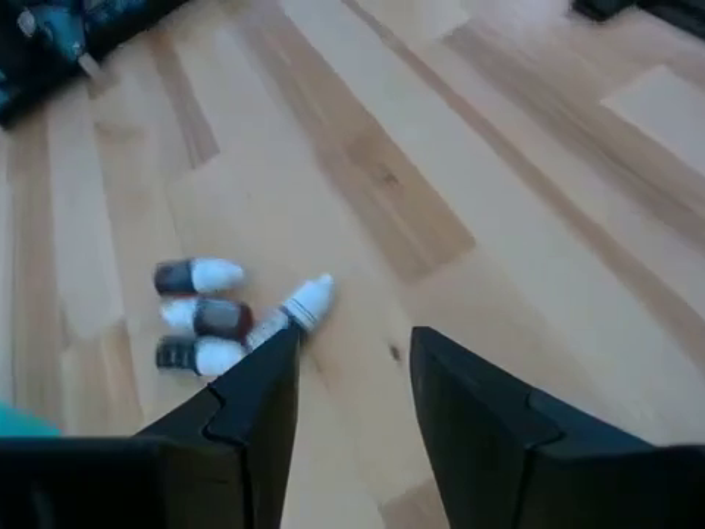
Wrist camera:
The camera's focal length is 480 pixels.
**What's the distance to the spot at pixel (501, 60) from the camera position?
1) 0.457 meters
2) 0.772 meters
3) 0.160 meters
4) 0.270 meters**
4

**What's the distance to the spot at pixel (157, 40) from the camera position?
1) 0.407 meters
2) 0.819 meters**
1

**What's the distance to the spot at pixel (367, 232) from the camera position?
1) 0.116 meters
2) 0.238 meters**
2

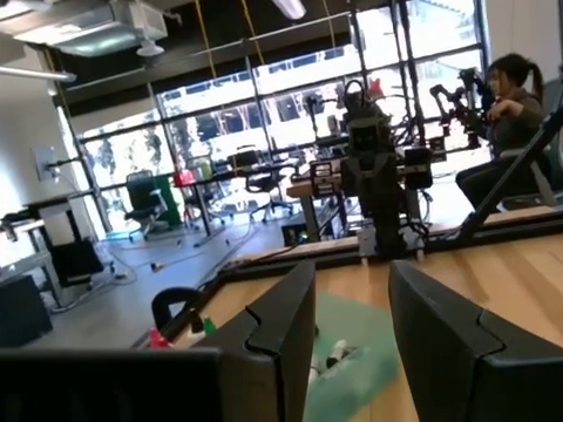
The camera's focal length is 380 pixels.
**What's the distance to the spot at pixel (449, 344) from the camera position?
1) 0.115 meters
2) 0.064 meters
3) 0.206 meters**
2

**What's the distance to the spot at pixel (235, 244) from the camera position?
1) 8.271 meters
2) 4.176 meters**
2

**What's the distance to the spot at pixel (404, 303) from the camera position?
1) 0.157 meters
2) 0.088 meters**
2

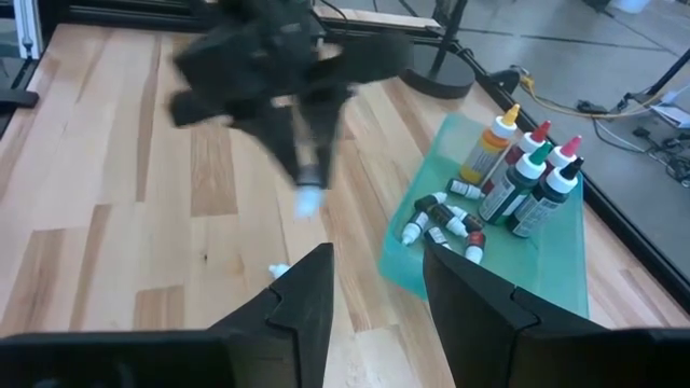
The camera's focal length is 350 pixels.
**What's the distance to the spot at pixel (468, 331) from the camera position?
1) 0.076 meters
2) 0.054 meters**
1

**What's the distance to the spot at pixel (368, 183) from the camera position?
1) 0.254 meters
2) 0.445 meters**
2

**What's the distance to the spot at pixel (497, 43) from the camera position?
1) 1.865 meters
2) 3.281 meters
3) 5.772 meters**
2

